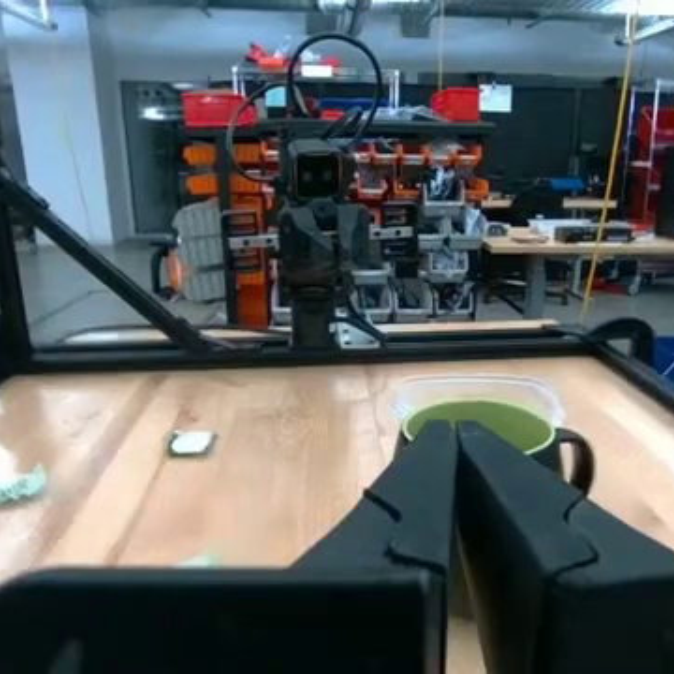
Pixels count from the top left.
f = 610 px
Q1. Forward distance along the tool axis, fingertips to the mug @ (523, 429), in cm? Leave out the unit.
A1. 21.7

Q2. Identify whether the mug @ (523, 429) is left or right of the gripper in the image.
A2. right

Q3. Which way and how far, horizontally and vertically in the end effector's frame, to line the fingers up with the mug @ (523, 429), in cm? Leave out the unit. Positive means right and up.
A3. [6.7, -11.7]

